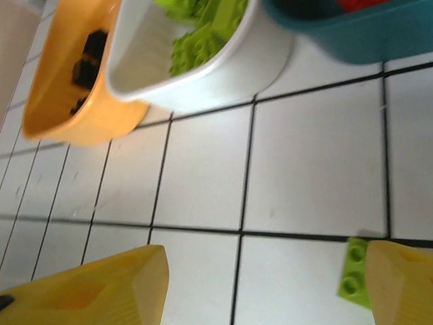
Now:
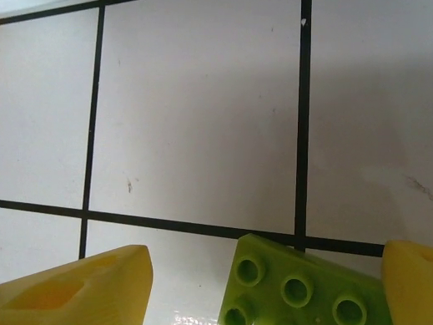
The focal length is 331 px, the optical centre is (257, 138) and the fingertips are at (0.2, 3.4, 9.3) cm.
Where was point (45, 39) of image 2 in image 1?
[218, 126]
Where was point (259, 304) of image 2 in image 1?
[364, 275]
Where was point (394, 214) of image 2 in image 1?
out of view
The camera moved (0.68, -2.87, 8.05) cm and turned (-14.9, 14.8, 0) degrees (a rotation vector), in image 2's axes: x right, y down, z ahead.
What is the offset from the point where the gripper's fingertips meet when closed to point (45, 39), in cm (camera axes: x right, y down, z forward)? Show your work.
In image 1: (218, 126)
Lens distortion: small
Without the rotation = (218, 126) rotated by (14.9, -14.8, 0) degrees = (122, 32)
Parallax in x = 122 - 45 = 77 px
Pixels from centre = 122 - 257 = -135 px
Depth = (focal length * move right - pixels from centre * move ahead) / parallax = (331 * 0.68 - (-135) * 8.05) / 77 = (225.08 - (-1086.75)) / 77 = 1311.83 / 77 = 17.0 cm
Right of the camera ~ -11.0 cm
Down from the camera ~ -5.2 cm
From the fingertips = (right, down, depth) - fingertips = (-11.0, -5.2, 17.0) - (0.2, 3.4, 9.3) = (-11.2, -8.6, 7.7) cm
Between the fingers? no
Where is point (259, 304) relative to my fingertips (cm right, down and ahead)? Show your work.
In image 1: (364, 275)
Lens distortion: small
Without the rotation = (364, 275) rotated by (14.9, -14.8, 0) degrees = (271, 178)
Parallax in y = 178 - 304 = -126 px
Pixels from centre = 178 - 138 = 40 px
Depth = (focal length * move down - pixels from centre * move ahead) / parallax = (331 * (-2.87) - 40 * 8.05) / (-126) = (-949.97 - 322) / (-126) = -1271.97 / (-126) = 10.1 cm
Right of the camera = (x - centre x) * depth / focal length = (259 - 257) * 10.1 / 331 = 0.1 cm
Down from the camera = (y - centre y) * depth / focal length = (304 - 138) * 10.1 / 331 = 5.1 cm
From the fingertips = (right, down, depth) - fingertips = (0.1, 5.1, 10.1) - (0.2, 3.4, 9.3) = (-0.1, 1.7, 0.8) cm
Between the fingers? no
